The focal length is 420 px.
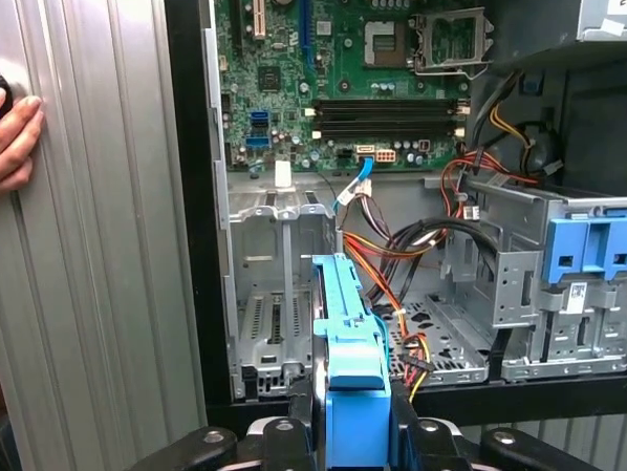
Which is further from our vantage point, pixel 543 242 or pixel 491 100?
pixel 491 100

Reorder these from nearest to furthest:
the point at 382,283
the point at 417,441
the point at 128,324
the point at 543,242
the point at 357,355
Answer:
the point at 417,441 → the point at 357,355 → the point at 543,242 → the point at 382,283 → the point at 128,324

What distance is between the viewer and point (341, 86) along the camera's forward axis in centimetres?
39.9

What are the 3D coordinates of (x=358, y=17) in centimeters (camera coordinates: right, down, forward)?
(4.1, -20.2, 38.5)

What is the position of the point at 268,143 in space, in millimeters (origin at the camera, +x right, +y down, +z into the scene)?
(-43, -90, 406)

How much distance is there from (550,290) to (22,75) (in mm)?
499

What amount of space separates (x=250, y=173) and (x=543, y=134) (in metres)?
0.31

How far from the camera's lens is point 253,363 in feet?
1.02

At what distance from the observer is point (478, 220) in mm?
394

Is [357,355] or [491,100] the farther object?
[491,100]

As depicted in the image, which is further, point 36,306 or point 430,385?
point 36,306

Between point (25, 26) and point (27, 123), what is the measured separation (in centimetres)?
8.6

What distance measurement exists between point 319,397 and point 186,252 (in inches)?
13.30

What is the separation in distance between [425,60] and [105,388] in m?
0.49

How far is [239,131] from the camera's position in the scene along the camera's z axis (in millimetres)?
402

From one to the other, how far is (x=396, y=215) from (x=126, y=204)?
11.17 inches

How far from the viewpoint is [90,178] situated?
1.381 ft

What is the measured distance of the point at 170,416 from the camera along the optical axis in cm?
49.2

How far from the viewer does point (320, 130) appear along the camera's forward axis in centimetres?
40.2

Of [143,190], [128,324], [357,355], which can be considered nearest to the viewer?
[357,355]

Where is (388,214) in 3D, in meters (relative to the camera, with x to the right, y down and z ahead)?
(0.081, -0.023, 0.448)

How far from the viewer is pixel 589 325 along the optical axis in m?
0.32

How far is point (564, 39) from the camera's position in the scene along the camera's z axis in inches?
11.01
